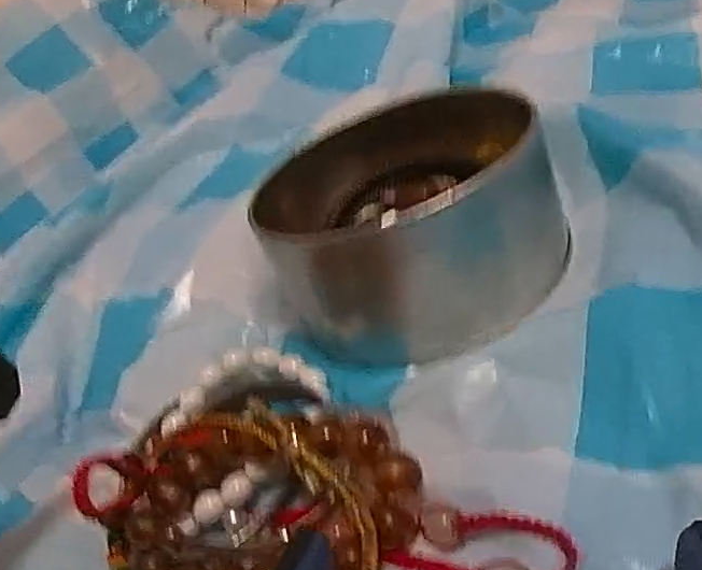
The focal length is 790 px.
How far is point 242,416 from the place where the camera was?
0.184m

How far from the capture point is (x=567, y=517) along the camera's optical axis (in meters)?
0.130

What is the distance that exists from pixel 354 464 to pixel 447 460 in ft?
0.076

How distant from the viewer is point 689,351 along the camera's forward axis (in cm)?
14.9

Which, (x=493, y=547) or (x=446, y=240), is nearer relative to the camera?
(x=493, y=547)

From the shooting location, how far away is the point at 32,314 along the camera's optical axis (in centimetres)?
32.4

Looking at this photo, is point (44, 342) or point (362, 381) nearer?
point (362, 381)

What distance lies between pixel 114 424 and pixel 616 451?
0.172 metres

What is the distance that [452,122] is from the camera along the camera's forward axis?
0.237 metres

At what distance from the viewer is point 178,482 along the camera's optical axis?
174mm

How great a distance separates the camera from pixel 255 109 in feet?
1.136

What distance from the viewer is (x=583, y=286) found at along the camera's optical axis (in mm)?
186

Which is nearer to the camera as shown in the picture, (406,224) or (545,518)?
(545,518)

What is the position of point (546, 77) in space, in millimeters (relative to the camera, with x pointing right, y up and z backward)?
(93, 106, -312)

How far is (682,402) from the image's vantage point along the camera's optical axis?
140 millimetres

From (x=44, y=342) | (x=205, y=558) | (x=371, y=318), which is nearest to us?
(x=205, y=558)

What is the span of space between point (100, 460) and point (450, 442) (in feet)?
0.311

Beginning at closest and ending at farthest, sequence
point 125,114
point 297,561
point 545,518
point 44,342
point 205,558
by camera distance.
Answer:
point 297,561 < point 545,518 < point 205,558 < point 44,342 < point 125,114

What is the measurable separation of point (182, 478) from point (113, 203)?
0.201 metres

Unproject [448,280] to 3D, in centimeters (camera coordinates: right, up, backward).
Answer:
(2.6, 0.1, -17.9)

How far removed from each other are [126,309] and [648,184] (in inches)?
8.26

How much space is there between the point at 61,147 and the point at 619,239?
40.6 cm

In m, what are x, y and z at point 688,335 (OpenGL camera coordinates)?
(0.085, -0.011, -0.153)
